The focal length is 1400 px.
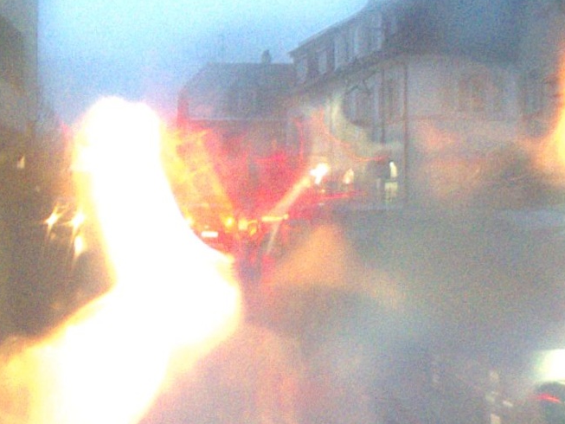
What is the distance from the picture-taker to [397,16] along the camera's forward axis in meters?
60.1

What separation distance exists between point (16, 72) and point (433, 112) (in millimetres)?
19446

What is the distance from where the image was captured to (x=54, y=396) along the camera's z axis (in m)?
11.0

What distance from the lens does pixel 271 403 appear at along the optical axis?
35.6 feet

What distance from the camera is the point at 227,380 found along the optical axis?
12.3m

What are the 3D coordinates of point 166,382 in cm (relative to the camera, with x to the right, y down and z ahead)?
(-102, 142, 1228)

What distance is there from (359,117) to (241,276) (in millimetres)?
20678

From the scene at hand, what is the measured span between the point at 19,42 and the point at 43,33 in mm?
6131

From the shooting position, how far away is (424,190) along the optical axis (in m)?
57.6

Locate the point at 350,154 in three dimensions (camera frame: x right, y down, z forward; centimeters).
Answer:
(310, -252, 6415)

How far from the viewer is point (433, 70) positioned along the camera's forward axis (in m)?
57.8

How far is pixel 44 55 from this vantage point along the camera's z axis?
169 ft

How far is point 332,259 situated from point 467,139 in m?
34.8

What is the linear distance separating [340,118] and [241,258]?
76.9 ft

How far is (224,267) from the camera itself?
46.2 m

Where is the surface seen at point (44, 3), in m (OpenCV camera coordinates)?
(-8.76, -7.31, 50.98)

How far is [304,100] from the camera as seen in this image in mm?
74958
